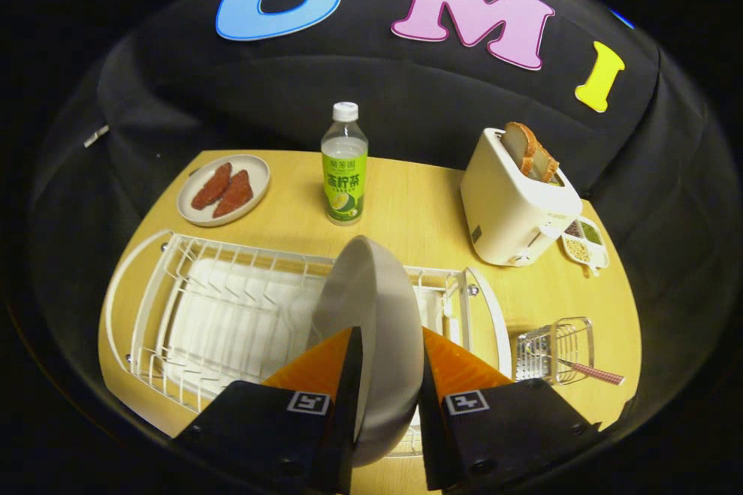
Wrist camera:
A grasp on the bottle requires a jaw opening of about 2.2 inches.
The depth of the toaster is 11.0 inches.
